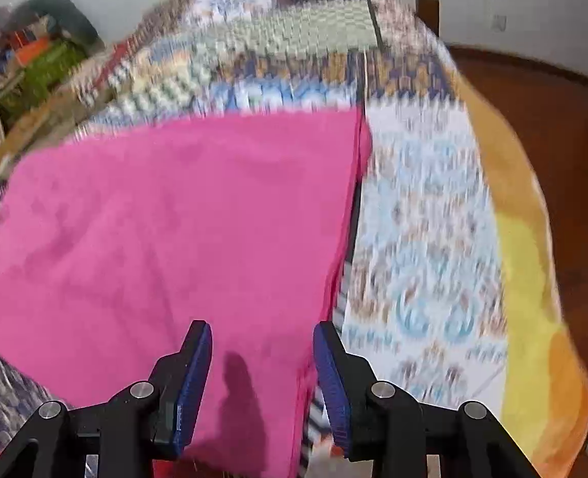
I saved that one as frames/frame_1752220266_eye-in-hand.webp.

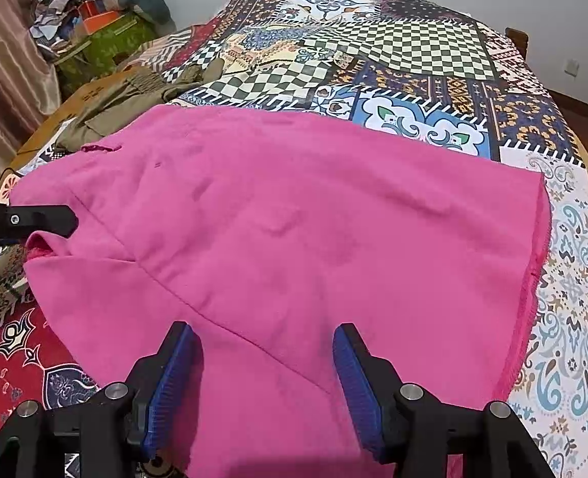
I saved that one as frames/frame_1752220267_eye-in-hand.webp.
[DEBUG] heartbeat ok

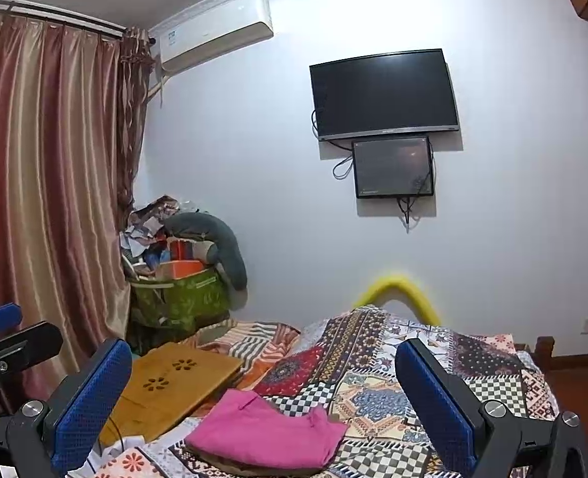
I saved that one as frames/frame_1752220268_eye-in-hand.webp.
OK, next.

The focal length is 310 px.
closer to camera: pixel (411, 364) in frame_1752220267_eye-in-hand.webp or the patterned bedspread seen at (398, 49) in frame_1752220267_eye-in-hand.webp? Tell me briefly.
Pretty sure it's pixel (411, 364) in frame_1752220267_eye-in-hand.webp.
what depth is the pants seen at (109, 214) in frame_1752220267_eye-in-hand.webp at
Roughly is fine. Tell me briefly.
Roughly 15 centimeters.
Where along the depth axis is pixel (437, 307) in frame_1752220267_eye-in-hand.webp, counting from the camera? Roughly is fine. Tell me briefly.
The camera is 12 centimeters from pixel (437, 307) in frame_1752220267_eye-in-hand.webp.
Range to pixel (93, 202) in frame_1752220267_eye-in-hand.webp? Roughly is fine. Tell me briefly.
I'd say 16 centimeters.
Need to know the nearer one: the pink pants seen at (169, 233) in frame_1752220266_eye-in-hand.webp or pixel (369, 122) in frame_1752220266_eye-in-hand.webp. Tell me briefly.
Pretty sure it's the pink pants seen at (169, 233) in frame_1752220266_eye-in-hand.webp.
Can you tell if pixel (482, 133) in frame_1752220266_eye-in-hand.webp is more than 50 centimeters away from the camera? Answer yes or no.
no
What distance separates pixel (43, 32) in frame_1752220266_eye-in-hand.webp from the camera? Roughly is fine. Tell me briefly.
Its depth is about 98 centimeters.
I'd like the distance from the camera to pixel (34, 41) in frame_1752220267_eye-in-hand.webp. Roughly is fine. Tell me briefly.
Its depth is about 104 centimeters.
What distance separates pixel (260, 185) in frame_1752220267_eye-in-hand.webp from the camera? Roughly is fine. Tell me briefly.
17 centimeters.
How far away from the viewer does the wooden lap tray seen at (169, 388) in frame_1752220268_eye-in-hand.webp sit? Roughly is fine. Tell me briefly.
Depth: 76 centimeters.
